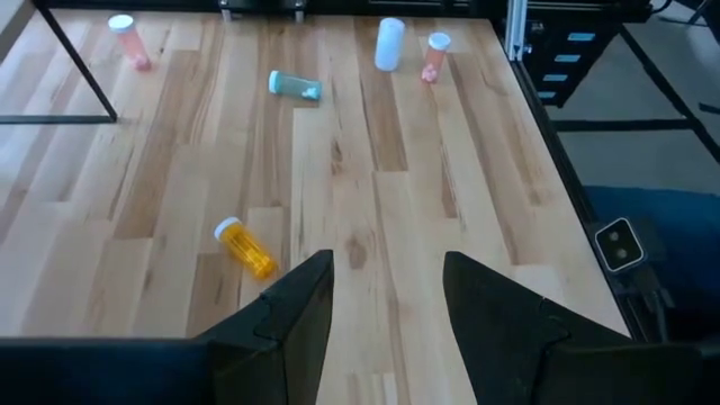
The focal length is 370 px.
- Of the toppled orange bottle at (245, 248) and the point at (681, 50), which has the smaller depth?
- the toppled orange bottle at (245, 248)
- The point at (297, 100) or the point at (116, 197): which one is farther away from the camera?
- the point at (297, 100)
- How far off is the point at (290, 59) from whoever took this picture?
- about 49.7 centimeters
